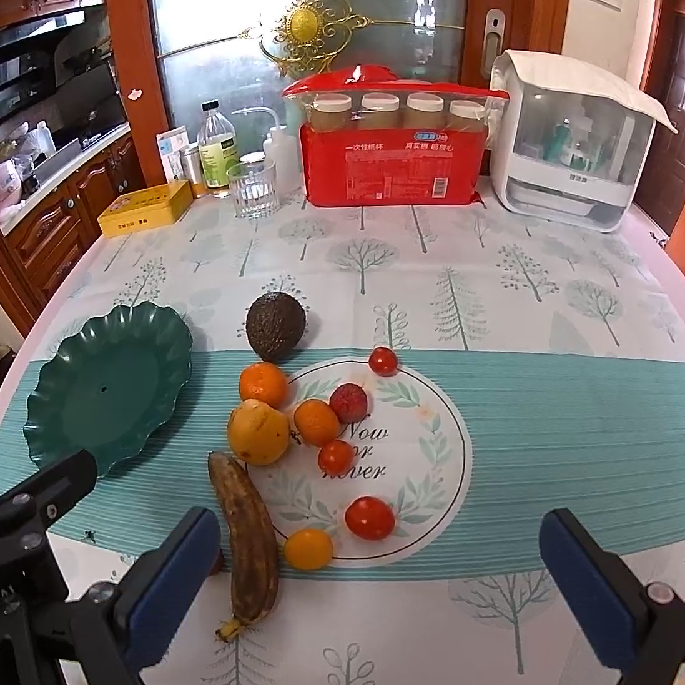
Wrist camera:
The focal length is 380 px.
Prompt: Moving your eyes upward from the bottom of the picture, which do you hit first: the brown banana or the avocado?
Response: the brown banana

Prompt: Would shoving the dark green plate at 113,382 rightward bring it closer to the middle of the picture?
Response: yes

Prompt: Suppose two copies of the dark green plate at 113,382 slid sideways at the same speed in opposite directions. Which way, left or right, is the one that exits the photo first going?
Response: left

